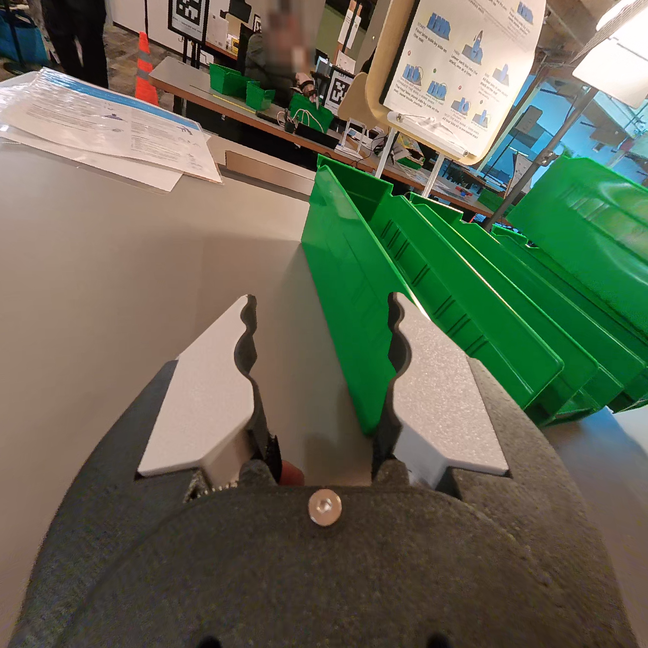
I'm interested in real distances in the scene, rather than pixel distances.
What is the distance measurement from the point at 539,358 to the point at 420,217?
179 mm

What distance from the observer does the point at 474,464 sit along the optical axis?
0.200 ft

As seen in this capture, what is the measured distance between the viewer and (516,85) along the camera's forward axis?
1.876 ft

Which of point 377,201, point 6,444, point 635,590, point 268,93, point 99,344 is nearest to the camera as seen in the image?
point 6,444

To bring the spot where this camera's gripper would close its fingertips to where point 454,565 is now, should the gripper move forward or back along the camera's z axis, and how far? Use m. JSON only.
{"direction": "back", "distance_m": 0.109}

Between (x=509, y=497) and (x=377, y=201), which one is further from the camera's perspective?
(x=377, y=201)

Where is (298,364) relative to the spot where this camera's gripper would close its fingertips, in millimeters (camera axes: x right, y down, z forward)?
(-21, 49, 65)

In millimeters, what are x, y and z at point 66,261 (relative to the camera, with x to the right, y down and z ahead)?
(-189, -46, 200)

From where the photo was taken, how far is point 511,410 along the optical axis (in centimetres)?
7.3

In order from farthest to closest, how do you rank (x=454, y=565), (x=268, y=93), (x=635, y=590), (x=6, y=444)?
(x=268, y=93)
(x=635, y=590)
(x=6, y=444)
(x=454, y=565)

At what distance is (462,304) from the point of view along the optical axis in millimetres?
230

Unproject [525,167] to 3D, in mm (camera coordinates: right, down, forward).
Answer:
(1978, -1535, 2662)

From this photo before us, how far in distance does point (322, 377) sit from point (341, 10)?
678.2 centimetres

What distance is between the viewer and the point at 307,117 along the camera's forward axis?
153.3 centimetres

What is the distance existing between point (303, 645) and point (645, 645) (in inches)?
11.54

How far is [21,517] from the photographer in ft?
0.361

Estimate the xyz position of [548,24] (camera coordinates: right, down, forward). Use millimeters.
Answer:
(3685, -4913, 4454)

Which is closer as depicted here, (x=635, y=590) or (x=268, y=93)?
(x=635, y=590)

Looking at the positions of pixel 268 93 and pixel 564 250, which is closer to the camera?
pixel 564 250

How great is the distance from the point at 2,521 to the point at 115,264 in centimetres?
17.0

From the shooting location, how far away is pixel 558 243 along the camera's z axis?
1.184 ft

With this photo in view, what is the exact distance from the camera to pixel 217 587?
0.041 metres

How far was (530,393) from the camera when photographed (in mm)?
178

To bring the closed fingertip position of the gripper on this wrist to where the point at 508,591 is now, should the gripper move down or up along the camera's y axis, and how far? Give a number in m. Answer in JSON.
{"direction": "down", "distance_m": 0.056}

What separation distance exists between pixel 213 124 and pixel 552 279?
172.5cm

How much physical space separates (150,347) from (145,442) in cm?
13.5

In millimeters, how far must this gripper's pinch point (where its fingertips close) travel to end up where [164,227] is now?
214
